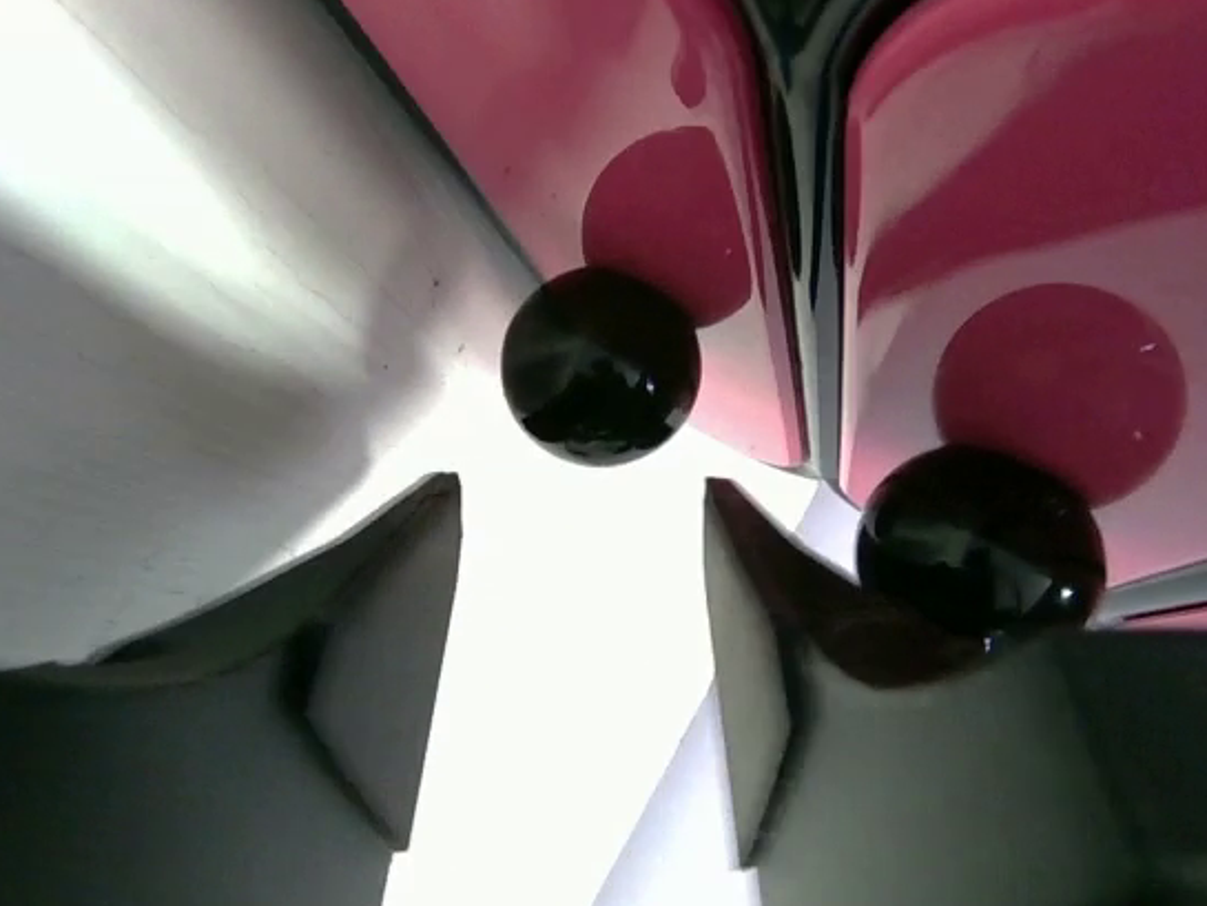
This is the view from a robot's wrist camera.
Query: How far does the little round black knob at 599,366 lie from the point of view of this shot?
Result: About 4.6 in.
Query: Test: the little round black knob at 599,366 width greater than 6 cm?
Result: No.
